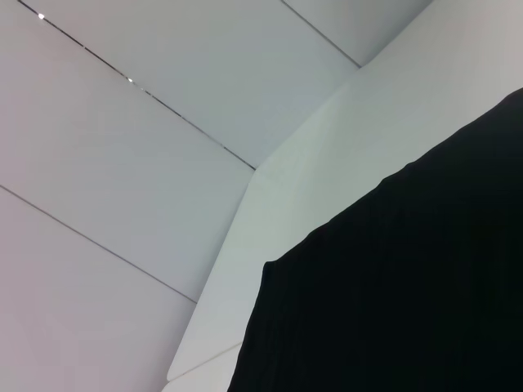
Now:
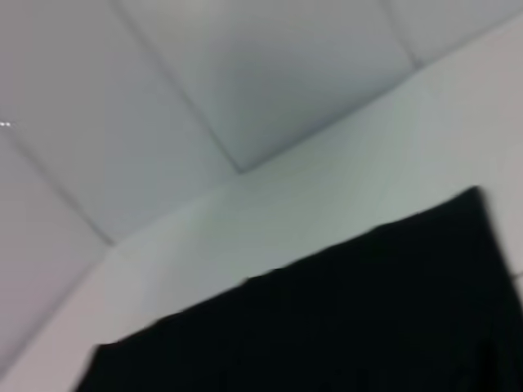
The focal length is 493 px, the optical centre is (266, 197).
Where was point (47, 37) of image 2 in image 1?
out of view
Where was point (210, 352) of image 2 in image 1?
[363, 254]
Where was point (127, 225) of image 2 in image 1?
[261, 152]
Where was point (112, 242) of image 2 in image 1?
[255, 168]
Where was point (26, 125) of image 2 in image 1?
[152, 85]
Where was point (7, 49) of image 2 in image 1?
[115, 21]
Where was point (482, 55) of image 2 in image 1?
out of view
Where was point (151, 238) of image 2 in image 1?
[285, 159]
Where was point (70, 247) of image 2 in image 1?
[220, 183]
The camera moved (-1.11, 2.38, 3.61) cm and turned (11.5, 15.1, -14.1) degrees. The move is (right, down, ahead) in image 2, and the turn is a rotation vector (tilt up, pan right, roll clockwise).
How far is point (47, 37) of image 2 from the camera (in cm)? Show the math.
In image 1: out of view, so can't triangulate
Depth ≈ 95.8 cm
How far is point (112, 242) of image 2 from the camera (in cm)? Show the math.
In image 1: (255, 168)
Lens distortion: small
With the camera's turn undone = (255, 168) rotated by (-11.5, -15.1, 14.1) degrees = (117, 249)
Disparity in y = 249 - 242 = 7 px, too small to triangulate
Depth ≈ 119.3 cm
